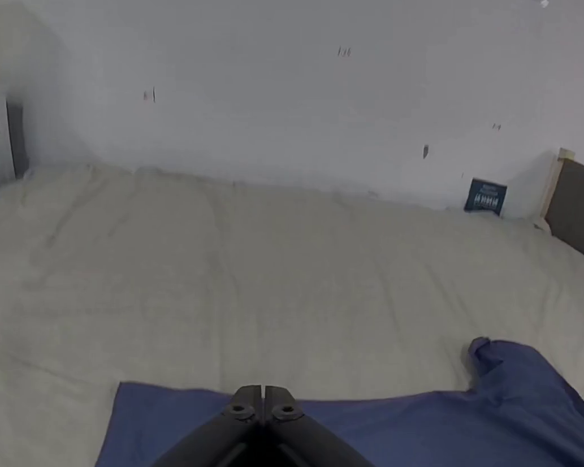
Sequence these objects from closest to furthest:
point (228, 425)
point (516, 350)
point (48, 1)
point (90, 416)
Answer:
1. point (228, 425)
2. point (90, 416)
3. point (516, 350)
4. point (48, 1)

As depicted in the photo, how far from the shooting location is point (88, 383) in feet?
0.945

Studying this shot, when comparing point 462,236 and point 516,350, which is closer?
point 516,350

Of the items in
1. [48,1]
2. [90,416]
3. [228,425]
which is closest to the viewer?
[228,425]

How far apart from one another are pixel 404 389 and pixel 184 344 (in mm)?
281

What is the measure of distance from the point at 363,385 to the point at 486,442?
0.583 feet

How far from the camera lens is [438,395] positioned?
34.9cm

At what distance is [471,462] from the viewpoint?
267mm

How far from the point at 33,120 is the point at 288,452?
47.34 inches

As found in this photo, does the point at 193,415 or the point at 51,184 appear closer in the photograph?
the point at 193,415

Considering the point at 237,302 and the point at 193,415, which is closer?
the point at 193,415

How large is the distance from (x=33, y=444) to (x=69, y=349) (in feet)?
0.447

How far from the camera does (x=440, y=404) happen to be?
337 millimetres

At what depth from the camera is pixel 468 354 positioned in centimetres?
41.7

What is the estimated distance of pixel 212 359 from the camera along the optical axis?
0.357m

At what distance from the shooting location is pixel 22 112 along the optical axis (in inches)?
30.22

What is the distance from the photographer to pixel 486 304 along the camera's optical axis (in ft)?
1.722

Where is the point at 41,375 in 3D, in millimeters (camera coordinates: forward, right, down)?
(276, -293, 166)

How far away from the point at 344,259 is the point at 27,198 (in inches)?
32.14

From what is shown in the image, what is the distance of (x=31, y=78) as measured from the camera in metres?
0.725

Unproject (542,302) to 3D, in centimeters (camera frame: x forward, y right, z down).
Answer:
(54.6, 53.9, 14.0)

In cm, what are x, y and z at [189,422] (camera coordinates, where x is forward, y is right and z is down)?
(27.8, -10.2, 19.2)

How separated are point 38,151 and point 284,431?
120.5 centimetres
